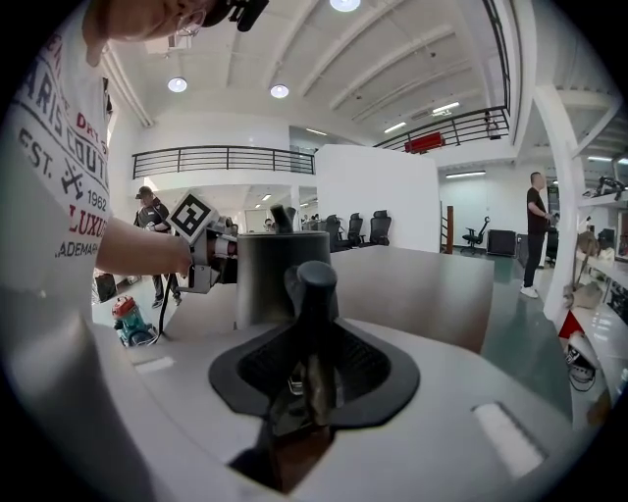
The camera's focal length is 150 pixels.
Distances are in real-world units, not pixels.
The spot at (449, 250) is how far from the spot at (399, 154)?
2.43 m
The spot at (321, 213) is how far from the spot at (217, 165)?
3.38 m
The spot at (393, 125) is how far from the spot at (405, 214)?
5.58 m
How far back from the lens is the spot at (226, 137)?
3.31 m
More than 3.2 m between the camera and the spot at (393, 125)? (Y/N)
Y
